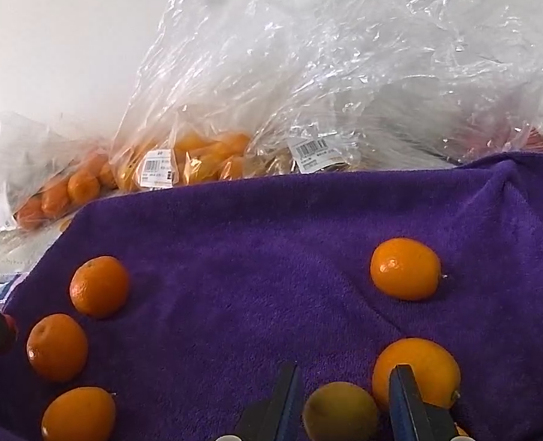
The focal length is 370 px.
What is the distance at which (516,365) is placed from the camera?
13.0cm

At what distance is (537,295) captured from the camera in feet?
0.476

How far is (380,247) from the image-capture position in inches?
7.27

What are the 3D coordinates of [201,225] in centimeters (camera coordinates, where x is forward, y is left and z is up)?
(26.9, 5.2, -0.3)

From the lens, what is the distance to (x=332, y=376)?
0.152 m

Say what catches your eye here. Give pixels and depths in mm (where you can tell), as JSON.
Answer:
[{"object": "yellow-green fruit", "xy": [339, 414], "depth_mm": 113}, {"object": "purple towel", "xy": [242, 257], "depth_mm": 239}, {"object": "orange", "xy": [419, 367]}]

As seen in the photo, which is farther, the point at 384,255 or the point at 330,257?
the point at 330,257

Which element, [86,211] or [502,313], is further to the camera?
[86,211]

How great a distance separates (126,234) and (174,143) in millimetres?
105

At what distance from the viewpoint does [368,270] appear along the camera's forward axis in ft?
0.658

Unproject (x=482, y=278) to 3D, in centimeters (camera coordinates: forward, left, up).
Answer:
(17.8, -11.6, -3.0)

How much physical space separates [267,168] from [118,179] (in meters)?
0.194

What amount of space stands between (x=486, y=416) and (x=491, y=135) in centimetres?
20.4

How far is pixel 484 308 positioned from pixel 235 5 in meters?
0.306

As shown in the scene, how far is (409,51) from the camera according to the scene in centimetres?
22.5

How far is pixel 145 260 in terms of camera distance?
260 mm

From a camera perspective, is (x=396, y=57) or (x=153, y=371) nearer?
(x=153, y=371)

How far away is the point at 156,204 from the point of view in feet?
0.905
